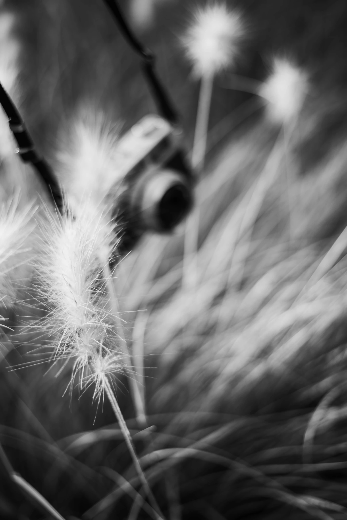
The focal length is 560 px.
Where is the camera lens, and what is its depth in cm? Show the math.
Pixel: (162, 200)
Edge pixels: (146, 229), (178, 172)
Size in the image = √((178 − 146)² + (229 − 172)²) = 65 px
Real size ≈ 4.7 cm
Distance from the camera = focal length × real size / size in the image = 560 × 4.7 / 65 = 40.5 cm
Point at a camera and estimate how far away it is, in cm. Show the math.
Pixel: (150, 180)
Edge pixels: (129, 250), (157, 116)
Size in the image = √((157 − 129)² + (250 − 116)²) = 137 px
Real size ≈ 10.1 cm
Distance from the camera = focal length × real size / size in the image = 560 × 10.1 / 137 = 41.3 cm
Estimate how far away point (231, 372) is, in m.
0.49
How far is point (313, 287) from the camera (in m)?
0.50
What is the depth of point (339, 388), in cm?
47.5
